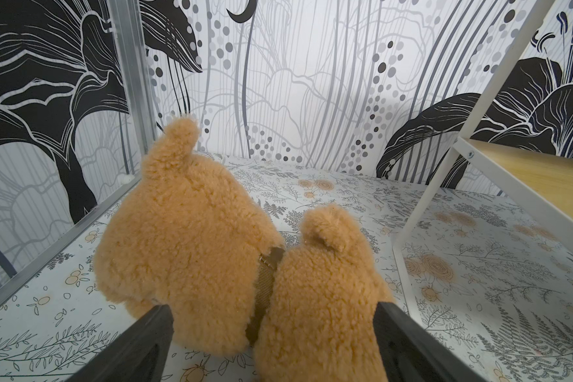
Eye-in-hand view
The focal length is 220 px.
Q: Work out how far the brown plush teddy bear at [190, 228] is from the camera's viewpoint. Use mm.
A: 147mm
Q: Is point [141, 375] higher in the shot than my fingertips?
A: no
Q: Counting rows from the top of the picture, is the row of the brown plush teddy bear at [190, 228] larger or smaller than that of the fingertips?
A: smaller
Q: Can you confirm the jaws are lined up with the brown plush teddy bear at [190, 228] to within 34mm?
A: no
